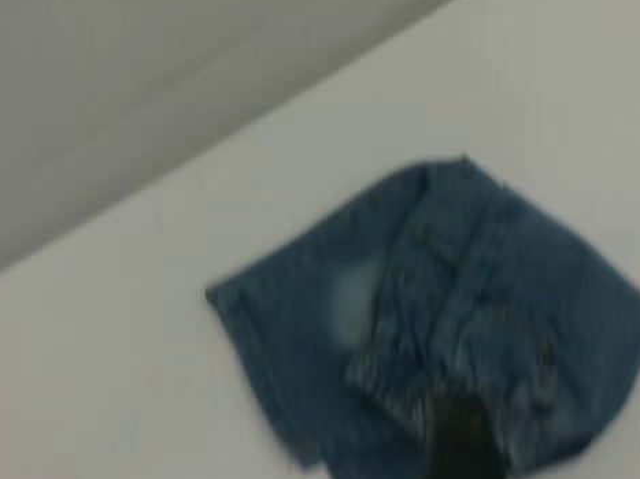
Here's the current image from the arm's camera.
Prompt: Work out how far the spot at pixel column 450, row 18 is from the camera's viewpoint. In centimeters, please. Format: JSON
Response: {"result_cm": 89.2}

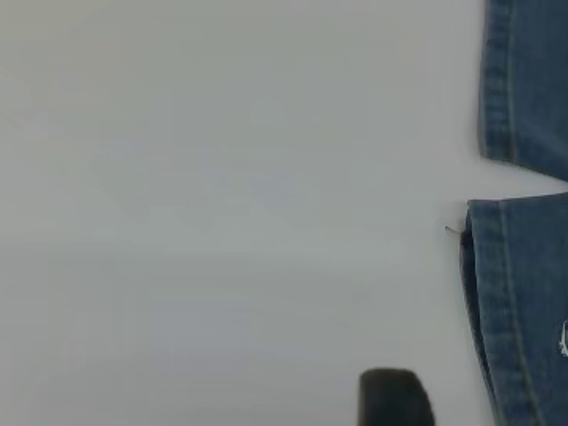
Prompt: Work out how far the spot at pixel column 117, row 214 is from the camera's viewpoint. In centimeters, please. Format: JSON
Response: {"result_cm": 52.4}

